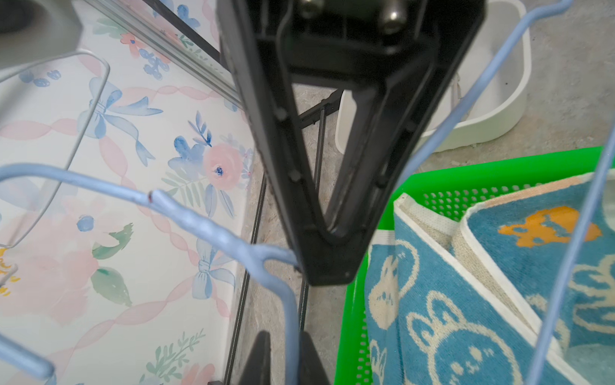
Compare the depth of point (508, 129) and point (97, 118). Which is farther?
point (97, 118)

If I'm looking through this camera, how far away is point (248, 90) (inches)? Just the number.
2.4

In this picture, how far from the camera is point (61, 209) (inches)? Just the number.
17.1

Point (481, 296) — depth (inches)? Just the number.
7.0

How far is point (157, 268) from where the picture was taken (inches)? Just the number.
20.6

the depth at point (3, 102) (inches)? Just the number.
16.4

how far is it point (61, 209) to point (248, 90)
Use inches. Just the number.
22.9

